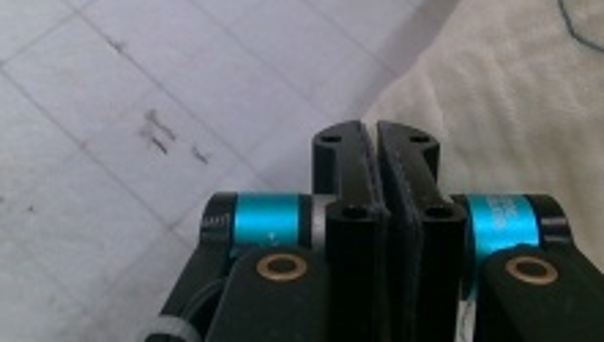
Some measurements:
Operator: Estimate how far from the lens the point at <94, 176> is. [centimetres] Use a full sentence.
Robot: The point at <94, 176> appears at a camera distance of 11.1 cm.
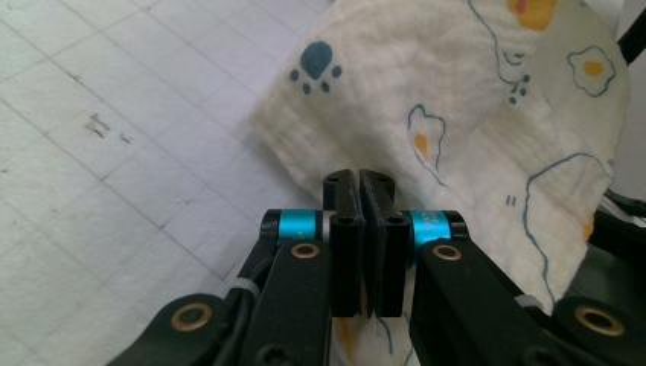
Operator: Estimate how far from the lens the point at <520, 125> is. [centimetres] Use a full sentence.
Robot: The point at <520, 125> appears at a camera distance of 13.0 cm.
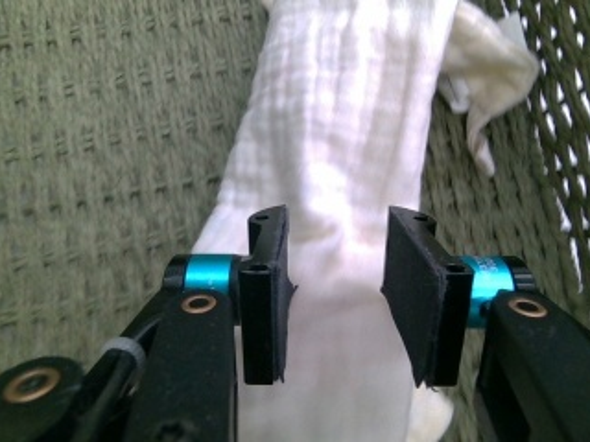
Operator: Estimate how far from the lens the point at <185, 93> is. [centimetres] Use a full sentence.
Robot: The point at <185, 93> appears at a camera distance of 16.9 cm.
